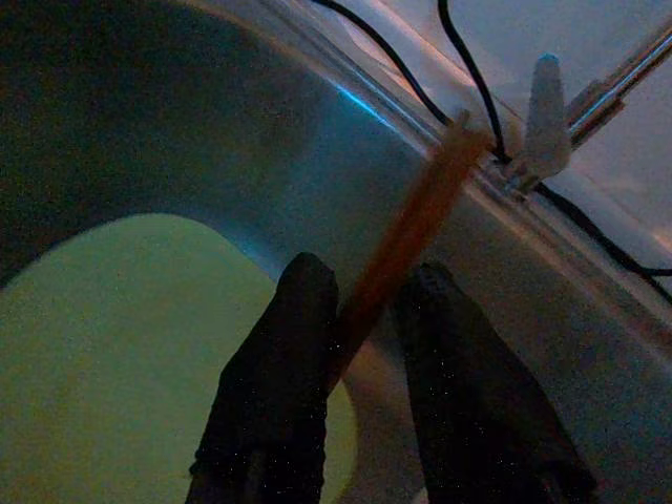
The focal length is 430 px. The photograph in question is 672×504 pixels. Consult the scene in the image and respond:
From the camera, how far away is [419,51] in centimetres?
33.1

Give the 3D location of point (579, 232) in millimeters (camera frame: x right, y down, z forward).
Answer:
(196, -12, 337)

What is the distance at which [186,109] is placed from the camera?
0.847 ft

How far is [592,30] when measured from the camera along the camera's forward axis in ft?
0.94

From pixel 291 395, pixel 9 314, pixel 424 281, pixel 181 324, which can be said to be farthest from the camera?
pixel 181 324

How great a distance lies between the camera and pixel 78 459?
196mm

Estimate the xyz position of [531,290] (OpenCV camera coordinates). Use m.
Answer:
(0.135, 0.029, 0.288)

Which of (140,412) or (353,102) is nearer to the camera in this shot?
(140,412)

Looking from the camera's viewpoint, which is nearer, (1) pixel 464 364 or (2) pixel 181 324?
(1) pixel 464 364

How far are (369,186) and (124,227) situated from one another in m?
0.17

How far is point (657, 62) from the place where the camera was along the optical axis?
249 millimetres

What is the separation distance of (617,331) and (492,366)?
0.27 meters

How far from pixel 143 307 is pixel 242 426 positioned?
0.23 meters

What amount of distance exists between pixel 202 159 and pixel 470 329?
0.846 ft

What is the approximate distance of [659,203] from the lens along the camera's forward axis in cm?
33.2

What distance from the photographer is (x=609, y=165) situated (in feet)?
1.09

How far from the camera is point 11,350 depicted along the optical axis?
0.21 metres

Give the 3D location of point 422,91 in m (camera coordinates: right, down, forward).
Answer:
(0.069, -0.123, 0.331)

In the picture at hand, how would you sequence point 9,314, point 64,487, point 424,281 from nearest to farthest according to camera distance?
1. point 424,281
2. point 64,487
3. point 9,314

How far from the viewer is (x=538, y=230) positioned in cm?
29.1

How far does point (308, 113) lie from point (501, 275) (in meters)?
0.17

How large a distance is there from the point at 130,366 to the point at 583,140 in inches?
12.56

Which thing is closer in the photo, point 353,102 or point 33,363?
point 33,363
